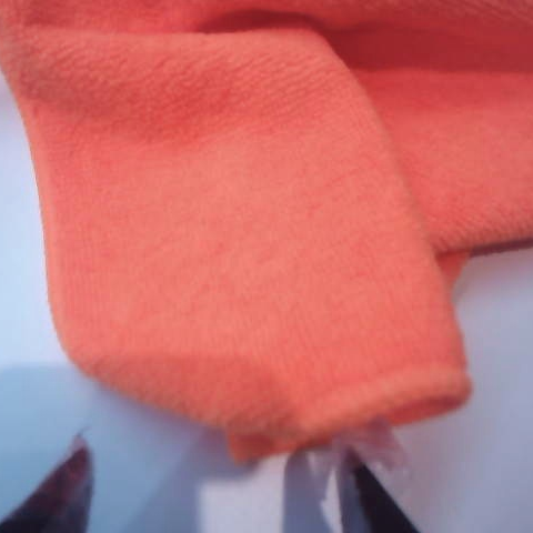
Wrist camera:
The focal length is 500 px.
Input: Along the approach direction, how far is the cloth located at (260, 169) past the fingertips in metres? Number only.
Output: 0.072
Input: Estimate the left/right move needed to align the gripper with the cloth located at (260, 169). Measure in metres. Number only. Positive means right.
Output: +0.008
